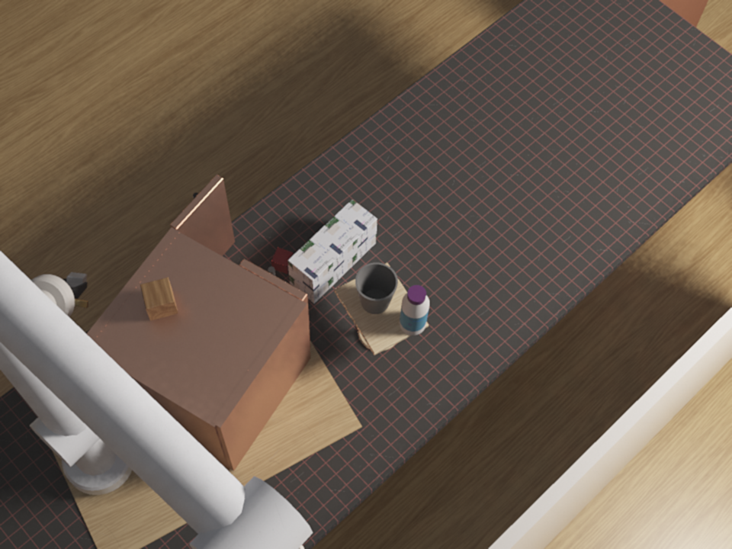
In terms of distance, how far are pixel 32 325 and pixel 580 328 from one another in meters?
1.86

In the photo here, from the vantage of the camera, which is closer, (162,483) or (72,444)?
(162,483)

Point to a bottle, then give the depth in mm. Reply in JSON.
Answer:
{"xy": [414, 310], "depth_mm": 1694}

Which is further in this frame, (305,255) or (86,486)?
(305,255)

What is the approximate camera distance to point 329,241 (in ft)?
6.13

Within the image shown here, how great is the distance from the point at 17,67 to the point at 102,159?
16.57 inches

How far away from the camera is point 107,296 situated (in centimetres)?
271.6

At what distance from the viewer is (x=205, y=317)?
1648 mm

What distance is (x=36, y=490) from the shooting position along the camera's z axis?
5.736 feet

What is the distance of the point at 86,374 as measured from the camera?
106.9 centimetres

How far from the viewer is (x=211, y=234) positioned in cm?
185.2

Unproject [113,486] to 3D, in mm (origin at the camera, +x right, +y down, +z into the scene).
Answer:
(-415, 348, 1729)

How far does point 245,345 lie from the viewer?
5.340ft

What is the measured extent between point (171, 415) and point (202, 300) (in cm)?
18.9

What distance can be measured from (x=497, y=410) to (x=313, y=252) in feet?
3.05

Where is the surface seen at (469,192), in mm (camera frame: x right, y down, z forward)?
(200, -158, 2030)

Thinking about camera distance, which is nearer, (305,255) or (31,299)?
(31,299)

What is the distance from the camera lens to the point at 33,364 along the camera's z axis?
3.524 feet

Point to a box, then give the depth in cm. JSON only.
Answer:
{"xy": [332, 251], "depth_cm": 186.0}
